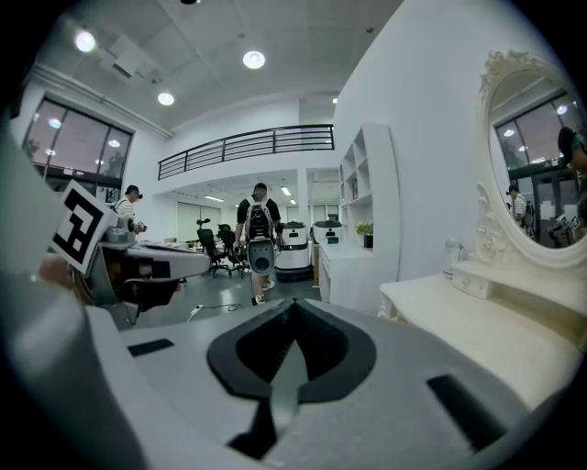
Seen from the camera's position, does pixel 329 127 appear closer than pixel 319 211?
Yes

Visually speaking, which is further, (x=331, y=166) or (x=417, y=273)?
(x=331, y=166)

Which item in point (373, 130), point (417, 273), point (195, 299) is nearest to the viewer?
point (417, 273)

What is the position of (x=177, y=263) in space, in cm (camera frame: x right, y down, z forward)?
(-12.7, 3.7, 11.9)

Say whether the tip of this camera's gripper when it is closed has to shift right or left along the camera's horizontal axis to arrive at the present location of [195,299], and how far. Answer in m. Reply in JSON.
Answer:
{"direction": "left", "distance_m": 1.492}

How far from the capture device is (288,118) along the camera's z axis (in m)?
3.338

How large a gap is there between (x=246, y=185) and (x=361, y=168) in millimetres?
3904

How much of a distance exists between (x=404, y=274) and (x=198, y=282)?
3.141 meters

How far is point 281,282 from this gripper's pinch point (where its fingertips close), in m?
2.444

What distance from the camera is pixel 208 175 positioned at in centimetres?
338.4

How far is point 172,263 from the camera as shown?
0.377 feet

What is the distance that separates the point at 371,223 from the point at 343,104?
2372mm

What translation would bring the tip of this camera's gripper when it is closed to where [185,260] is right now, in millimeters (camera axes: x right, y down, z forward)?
(-116, -19, 21)

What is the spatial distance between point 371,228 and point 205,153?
15.368ft

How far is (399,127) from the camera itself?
789 millimetres

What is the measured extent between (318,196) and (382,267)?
4.764 meters

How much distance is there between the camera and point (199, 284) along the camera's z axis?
2193mm

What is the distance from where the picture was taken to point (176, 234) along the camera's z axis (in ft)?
14.820

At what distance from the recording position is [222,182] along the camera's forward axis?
3.641 metres

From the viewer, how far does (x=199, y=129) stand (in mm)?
3467

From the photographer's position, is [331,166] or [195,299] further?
[331,166]

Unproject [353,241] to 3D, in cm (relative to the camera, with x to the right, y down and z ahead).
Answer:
(72.8, 15.8, 166.4)

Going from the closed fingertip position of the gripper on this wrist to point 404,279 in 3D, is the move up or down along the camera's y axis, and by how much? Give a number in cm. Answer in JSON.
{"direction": "down", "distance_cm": 35.0}

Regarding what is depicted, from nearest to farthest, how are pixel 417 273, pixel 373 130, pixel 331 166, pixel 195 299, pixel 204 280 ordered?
pixel 417 273, pixel 373 130, pixel 195 299, pixel 204 280, pixel 331 166

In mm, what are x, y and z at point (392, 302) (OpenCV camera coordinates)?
(345, 263, 403)

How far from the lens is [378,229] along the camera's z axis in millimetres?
994

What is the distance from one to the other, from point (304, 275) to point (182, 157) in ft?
16.896
